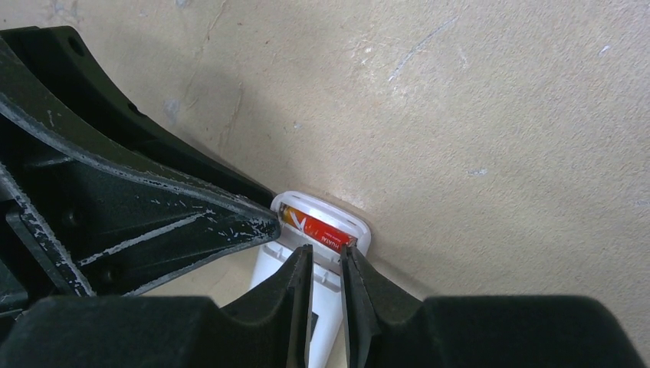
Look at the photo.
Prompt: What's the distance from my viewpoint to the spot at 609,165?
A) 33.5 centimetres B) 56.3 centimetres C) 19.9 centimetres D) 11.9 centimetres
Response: D

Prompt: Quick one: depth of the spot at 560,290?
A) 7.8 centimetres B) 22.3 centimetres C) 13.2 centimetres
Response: C

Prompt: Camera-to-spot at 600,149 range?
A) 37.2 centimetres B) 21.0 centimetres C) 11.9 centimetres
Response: C

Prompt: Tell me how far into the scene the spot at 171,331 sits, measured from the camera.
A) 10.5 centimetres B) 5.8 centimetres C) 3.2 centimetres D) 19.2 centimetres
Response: C

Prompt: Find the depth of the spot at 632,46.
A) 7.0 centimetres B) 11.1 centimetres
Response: B

